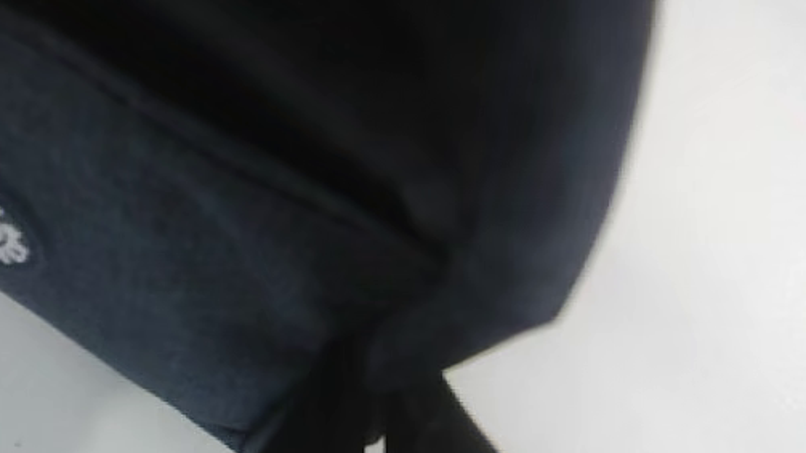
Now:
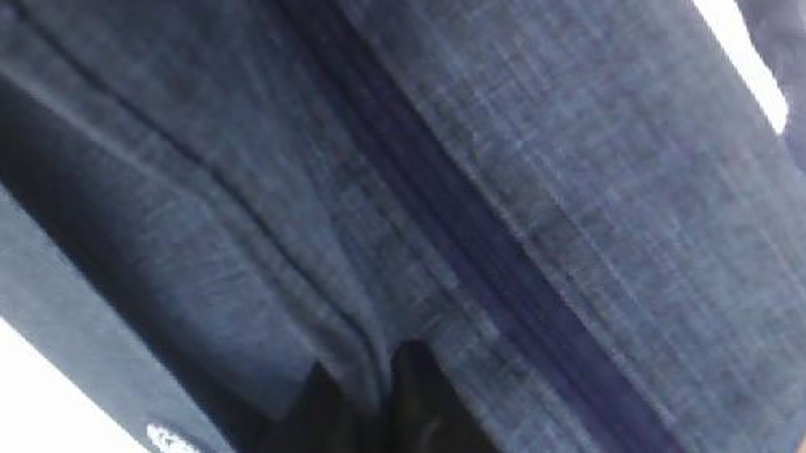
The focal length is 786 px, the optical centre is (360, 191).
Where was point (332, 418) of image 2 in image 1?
on the gripper
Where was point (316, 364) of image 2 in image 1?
on the gripper
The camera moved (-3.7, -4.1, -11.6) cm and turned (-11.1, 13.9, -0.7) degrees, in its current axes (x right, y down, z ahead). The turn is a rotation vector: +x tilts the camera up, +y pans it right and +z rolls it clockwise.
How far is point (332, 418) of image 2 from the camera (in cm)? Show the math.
In image 1: it moves with the camera, so can't triangulate
Depth ≈ 9.2 cm
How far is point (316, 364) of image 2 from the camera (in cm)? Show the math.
In image 1: it moves with the camera, so can't triangulate
Depth ≈ 10.7 cm
